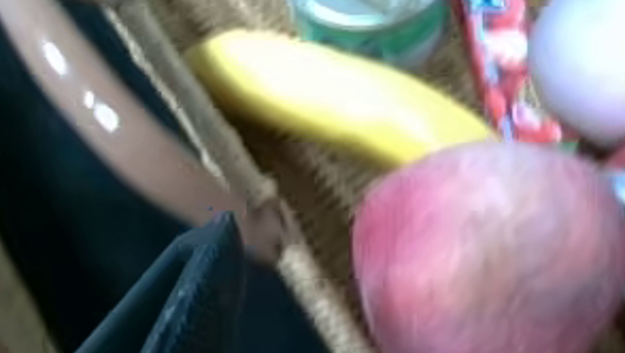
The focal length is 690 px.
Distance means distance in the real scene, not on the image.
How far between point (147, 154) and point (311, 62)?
0.326 ft

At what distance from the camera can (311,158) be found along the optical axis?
271 millimetres

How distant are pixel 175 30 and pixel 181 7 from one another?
1.2 cm

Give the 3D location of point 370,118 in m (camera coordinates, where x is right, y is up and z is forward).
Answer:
(0.021, 0.020, 0.236)

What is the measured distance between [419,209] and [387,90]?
0.079m

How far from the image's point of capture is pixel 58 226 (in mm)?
282

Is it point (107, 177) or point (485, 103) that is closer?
point (485, 103)

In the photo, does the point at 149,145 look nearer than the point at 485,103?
Yes

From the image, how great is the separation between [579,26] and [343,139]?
0.286 feet

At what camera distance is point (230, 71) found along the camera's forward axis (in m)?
0.255

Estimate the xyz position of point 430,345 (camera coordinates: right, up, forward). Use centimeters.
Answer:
(2.9, -4.1, 16.2)

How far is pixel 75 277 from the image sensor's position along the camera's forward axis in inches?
10.64

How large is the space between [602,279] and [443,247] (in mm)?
43

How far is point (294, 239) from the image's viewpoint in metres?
0.191

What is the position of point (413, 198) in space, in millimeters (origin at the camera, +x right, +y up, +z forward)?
(26, -6, 171)

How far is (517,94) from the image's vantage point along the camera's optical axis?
24.6 cm

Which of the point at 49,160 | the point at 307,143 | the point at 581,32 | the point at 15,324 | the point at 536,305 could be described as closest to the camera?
the point at 536,305

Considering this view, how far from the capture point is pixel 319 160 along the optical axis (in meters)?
0.271

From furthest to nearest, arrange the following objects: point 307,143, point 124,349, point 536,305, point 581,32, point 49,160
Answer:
point 49,160
point 307,143
point 581,32
point 536,305
point 124,349

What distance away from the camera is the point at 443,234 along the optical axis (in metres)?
0.162

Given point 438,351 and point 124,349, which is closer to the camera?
point 124,349

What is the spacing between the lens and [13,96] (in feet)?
1.043

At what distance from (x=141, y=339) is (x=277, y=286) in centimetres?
16.2
